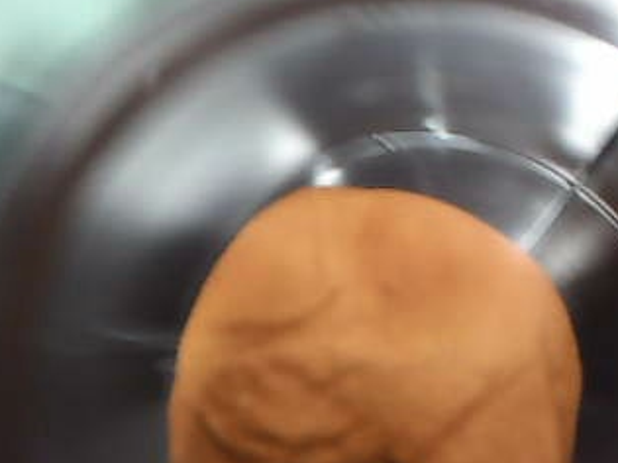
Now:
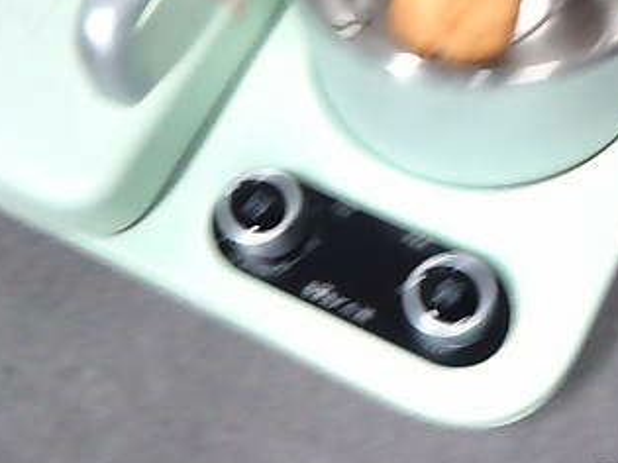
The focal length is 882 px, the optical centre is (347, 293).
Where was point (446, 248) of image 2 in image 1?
out of view
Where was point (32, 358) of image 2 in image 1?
out of view
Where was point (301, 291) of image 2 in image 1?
out of view
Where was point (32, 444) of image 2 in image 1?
out of view
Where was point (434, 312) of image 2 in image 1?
out of view
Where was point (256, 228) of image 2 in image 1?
out of view
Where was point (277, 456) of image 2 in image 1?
out of view
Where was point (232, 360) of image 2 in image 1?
out of view
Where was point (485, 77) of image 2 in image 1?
out of view
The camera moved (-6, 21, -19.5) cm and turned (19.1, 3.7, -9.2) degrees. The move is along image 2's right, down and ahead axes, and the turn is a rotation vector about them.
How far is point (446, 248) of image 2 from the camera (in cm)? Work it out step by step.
Same point in image 1: out of view, so can't triangulate
Depth by eye ≈ 35.8 cm
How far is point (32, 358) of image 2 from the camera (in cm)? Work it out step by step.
Same point in image 1: out of view, so can't triangulate
Depth by eye ≈ 42.6 cm
